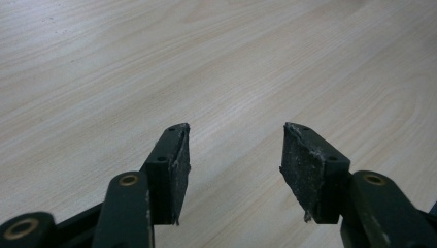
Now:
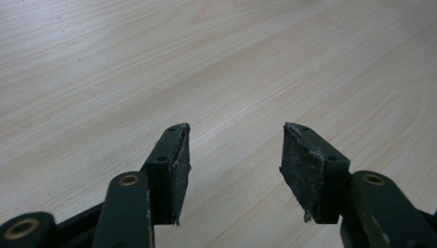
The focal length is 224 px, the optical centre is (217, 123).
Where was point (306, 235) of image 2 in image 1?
[302, 233]
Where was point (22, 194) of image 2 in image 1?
[15, 198]
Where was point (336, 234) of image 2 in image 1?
[332, 232]
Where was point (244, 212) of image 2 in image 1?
[240, 212]
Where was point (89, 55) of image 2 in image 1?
[82, 56]
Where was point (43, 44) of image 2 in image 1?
[36, 46]
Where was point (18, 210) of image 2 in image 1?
[11, 214]
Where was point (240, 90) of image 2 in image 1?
[235, 89]
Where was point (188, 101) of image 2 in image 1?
[182, 101]
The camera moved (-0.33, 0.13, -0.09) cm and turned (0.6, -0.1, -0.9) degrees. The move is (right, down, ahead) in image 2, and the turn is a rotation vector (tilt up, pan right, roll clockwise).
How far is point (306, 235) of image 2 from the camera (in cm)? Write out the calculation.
Match in image 1: (302, 233)
Lens distortion: small
Corrected for the turn = (302, 233) rotated by (-0.6, 0.1, 0.9) degrees = (301, 237)
Parallax in x = 301 - 306 = -5 px, too small to triangulate
Depth by eye ≈ 13.6 cm
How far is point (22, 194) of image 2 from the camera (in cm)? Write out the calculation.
Match in image 1: (15, 198)
Lens distortion: small
Corrected for the turn = (15, 198) rotated by (-0.6, 0.1, 0.9) degrees = (14, 197)
Parallax in x = 14 - 22 = -8 px, too small to triangulate
Depth by eye ≈ 12.3 cm
